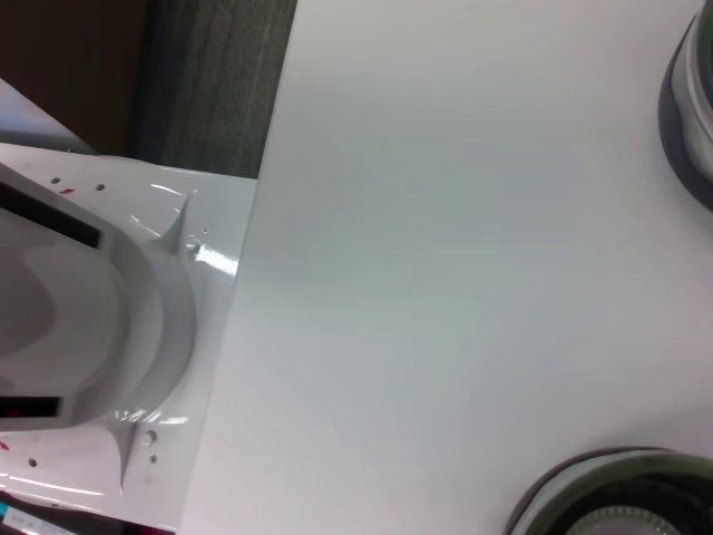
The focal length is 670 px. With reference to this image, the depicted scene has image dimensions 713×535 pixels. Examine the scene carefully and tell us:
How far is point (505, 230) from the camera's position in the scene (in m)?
0.212

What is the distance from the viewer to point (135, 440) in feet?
2.348

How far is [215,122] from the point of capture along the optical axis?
1055 mm

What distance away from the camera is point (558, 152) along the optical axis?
0.704 feet

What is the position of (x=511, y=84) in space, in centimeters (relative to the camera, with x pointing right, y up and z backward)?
(4.8, 6.1, -22.1)

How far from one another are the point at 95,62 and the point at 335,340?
34.80 inches

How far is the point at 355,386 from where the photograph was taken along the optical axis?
208 millimetres

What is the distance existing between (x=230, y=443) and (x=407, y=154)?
108 mm

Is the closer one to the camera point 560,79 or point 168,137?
point 560,79

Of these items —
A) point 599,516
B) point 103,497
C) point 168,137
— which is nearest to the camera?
point 599,516

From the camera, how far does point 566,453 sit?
197 mm

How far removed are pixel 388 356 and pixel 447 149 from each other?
0.069m

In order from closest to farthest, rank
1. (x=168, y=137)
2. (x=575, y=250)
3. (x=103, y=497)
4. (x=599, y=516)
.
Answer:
(x=599, y=516)
(x=575, y=250)
(x=103, y=497)
(x=168, y=137)

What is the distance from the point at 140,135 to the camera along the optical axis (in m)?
1.064

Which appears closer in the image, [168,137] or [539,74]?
[539,74]

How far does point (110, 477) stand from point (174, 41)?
0.699 m

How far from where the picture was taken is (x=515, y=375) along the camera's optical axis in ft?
0.666

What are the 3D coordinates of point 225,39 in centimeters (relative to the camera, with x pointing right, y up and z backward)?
(-21.9, 36.8, -108.2)

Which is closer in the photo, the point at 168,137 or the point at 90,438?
the point at 90,438

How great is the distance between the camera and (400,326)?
21.0cm

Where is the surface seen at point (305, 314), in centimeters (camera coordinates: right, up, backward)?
(-1.8, -1.4, -21.5)

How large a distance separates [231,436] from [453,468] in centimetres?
6.9

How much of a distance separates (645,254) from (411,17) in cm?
10.9
